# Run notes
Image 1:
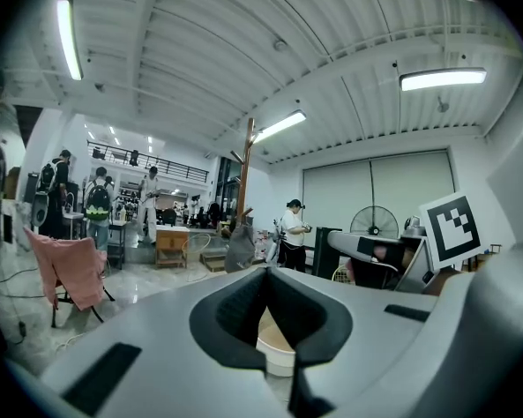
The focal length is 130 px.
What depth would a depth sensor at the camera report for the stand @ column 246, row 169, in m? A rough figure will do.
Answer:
about 0.7 metres
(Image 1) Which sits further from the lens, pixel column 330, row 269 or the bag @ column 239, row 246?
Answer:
pixel column 330, row 269
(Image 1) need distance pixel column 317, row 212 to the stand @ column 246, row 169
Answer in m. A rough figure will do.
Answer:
about 3.3 metres
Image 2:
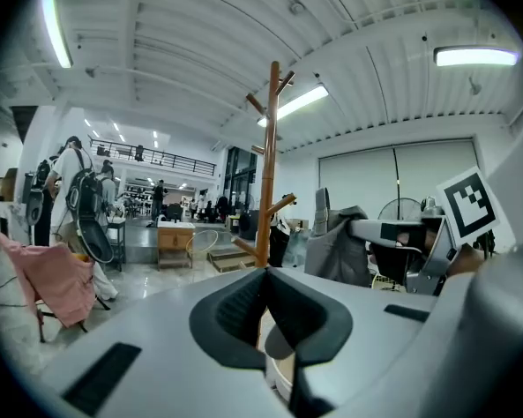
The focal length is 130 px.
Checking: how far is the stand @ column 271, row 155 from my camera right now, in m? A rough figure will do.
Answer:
about 0.4 metres
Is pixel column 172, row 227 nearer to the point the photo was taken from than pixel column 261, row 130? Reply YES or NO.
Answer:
YES
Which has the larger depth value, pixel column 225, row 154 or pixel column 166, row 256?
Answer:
pixel column 225, row 154
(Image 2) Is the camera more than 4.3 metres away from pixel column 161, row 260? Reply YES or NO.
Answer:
NO
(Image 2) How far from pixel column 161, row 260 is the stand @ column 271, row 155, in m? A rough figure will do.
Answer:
about 2.9 metres
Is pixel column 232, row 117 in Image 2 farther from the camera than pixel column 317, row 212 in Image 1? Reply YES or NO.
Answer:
NO
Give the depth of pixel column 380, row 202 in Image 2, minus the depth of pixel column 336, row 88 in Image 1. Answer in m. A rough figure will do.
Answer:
0.9 metres
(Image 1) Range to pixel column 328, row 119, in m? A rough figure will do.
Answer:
about 2.1 metres
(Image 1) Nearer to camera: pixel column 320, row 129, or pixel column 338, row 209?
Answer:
pixel column 320, row 129
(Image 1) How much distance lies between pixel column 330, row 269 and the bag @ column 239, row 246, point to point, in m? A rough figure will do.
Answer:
about 2.4 metres
